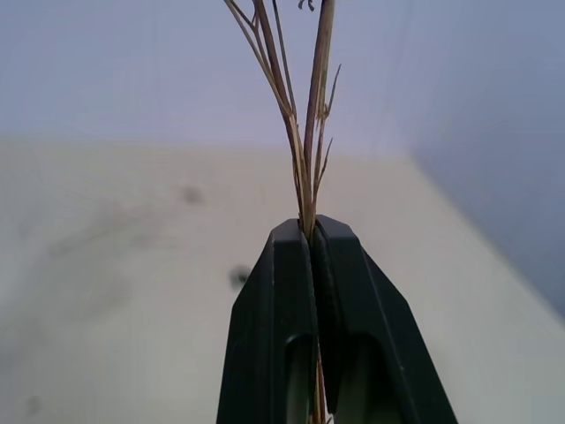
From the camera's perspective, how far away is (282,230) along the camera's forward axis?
8.4 centimetres

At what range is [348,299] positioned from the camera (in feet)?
0.207

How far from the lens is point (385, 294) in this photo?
0.066 metres

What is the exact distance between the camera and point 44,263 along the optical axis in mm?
372

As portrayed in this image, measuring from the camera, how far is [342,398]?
66 mm

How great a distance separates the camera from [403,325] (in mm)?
62

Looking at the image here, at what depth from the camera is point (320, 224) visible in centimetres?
8.6

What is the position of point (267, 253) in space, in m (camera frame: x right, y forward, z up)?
(-0.002, 0.075, -0.009)

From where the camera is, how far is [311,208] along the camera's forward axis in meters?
0.093

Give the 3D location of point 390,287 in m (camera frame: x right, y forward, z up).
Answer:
(0.022, 0.068, -0.015)

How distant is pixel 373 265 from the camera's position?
0.072m
